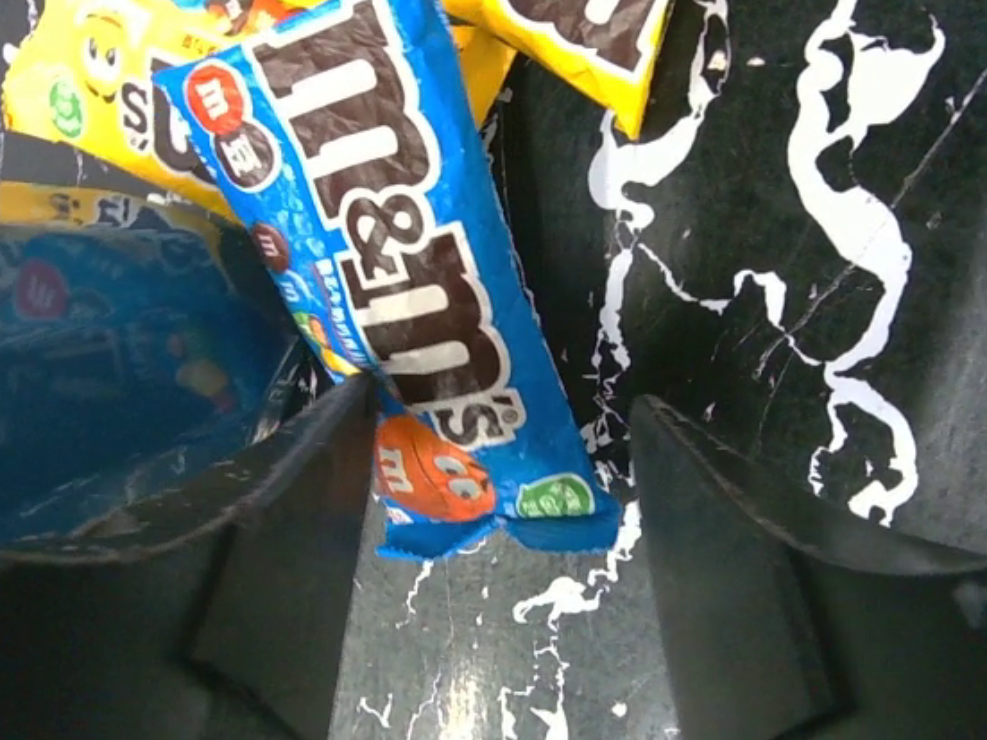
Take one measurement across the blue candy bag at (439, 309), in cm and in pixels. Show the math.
Actual size ≈ 11.1 cm
Opposite edges: (299, 15), (553, 549)
Size in pixels = √((553 − 299)² + (549 − 15)²) = 591 px
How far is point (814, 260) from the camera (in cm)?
13.8
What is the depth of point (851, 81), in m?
0.131
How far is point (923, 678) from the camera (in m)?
0.045
